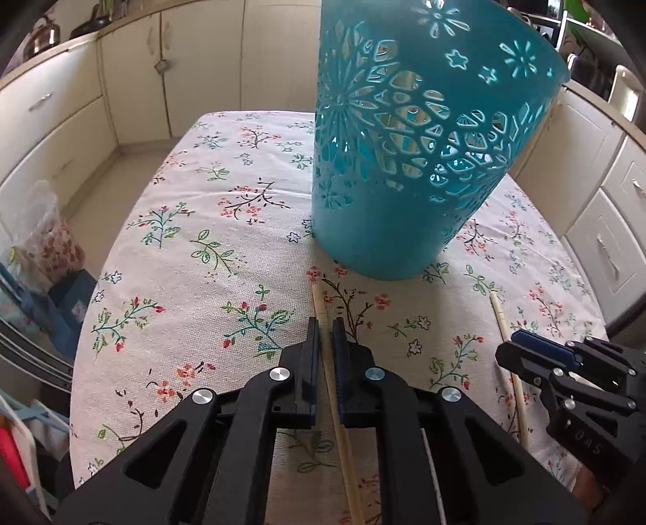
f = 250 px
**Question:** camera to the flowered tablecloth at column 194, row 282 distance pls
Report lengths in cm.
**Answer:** 13.4 cm

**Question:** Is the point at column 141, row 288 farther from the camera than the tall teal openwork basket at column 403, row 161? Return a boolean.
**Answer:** true

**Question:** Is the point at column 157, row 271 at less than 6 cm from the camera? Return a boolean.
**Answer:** false

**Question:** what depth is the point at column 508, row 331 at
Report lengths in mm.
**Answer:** 140 mm

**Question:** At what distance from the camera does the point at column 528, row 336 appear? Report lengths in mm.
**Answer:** 114 mm

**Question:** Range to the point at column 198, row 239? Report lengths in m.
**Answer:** 0.155 m

